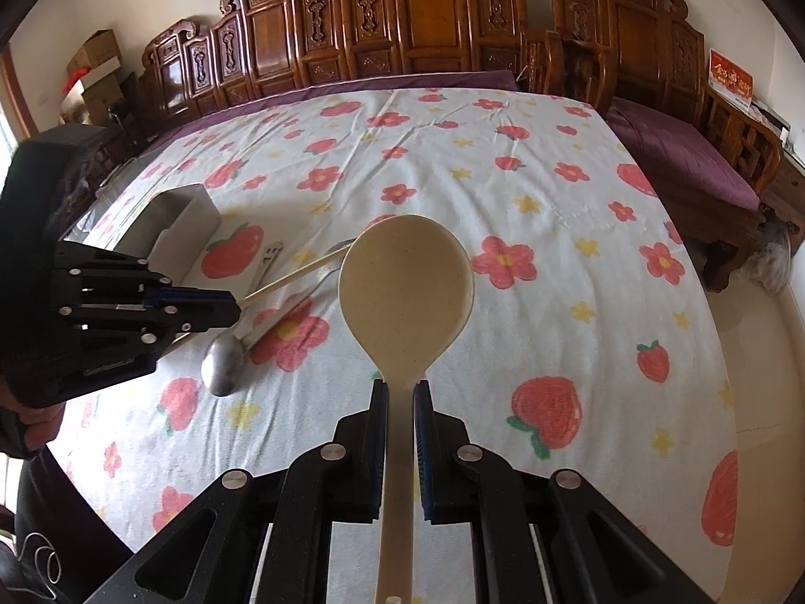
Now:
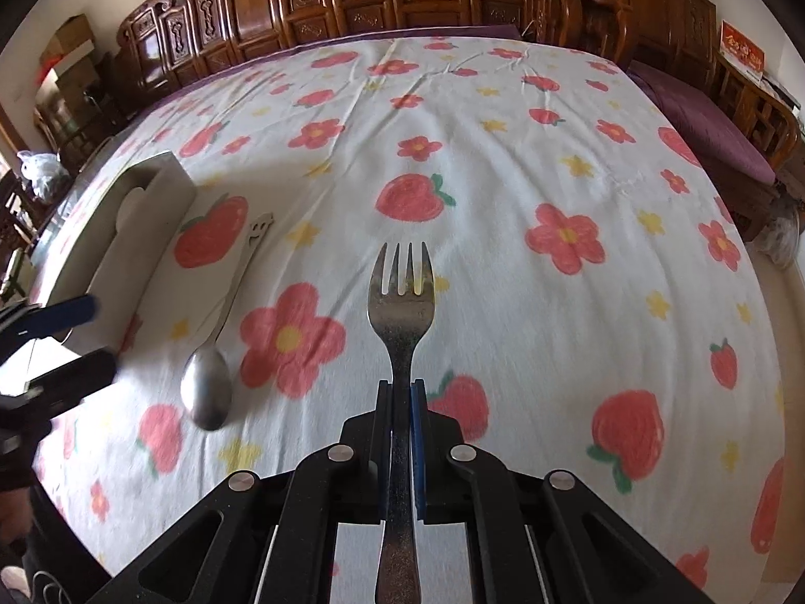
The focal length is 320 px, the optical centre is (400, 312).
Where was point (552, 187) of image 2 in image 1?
[500, 223]
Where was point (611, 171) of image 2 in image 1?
[557, 207]
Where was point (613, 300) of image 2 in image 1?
[538, 308]
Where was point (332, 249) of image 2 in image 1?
[325, 269]
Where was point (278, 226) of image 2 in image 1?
[286, 251]
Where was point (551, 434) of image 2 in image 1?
[475, 404]
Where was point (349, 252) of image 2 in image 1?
[337, 271]
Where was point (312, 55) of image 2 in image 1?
[321, 102]
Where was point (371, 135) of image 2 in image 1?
[362, 182]
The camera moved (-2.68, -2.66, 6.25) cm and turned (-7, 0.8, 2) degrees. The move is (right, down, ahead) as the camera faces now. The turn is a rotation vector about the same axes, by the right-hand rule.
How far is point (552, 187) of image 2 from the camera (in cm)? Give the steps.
In image 1: (500, 223)
Lens distortion: too large to triangulate
Estimated depth ≈ 20.1 cm
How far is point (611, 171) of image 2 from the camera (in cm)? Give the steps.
In image 1: (557, 207)
Lens distortion: too large to triangulate
Estimated depth ≈ 20.5 cm
